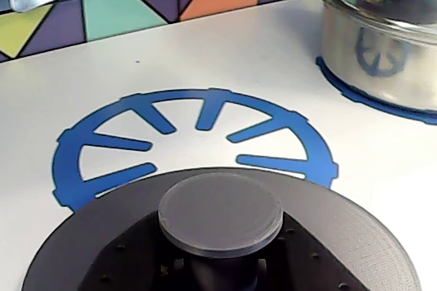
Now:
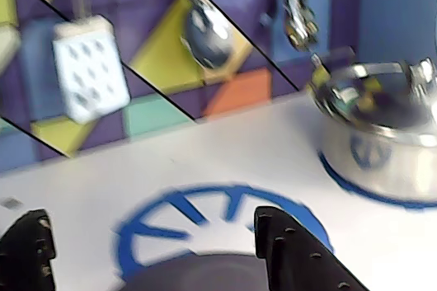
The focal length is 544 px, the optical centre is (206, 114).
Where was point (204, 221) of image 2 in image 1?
[174, 132]
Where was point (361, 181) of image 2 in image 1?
[369, 88]
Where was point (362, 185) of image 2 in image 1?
[370, 93]
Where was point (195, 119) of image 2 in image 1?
[170, 22]
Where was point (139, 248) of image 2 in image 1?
[90, 163]
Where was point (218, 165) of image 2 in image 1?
[195, 70]
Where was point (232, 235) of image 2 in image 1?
[210, 147]
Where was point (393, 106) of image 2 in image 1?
[409, 1]
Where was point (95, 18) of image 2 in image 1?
out of view
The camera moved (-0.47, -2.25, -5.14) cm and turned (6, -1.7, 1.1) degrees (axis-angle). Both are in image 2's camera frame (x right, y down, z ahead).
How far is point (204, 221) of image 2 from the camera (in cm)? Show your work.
Same point in image 1: (174, 132)
Lens distortion: small
With the camera's turn undone = (174, 132) rotated by (-6, 1.7, -1.1) degrees = (191, 190)
Disparity in y = 190 - 221 = -31 px
Pixels from centre = 190 - 114 = 76 px
Depth = (focal length × move down - pixels from centre × move ahead) / disparity = (544 × (-2.25) - 76 × (-5.14)) / (-31) = (-1224 - (-390.64)) / (-31) = -833.36 / (-31) = 26.9 cm
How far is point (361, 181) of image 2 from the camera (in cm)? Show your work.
Same point in image 1: (369, 88)
Lens distortion: small
With the camera's turn undone = (369, 88) rotated by (-6, 1.7, -1.1) degrees = (387, 142)
Disparity in y = 142 - 181 = -39 px
Pixels from centre = 142 - 114 = 28 px
Depth = (focal length × move down - pixels from centre × move ahead) / disparity = (544 × (-2.25) - 28 × (-5.14)) / (-39) = (-1224 - (-143.92)) / (-39) = -1080.08 / (-39) = 27.7 cm
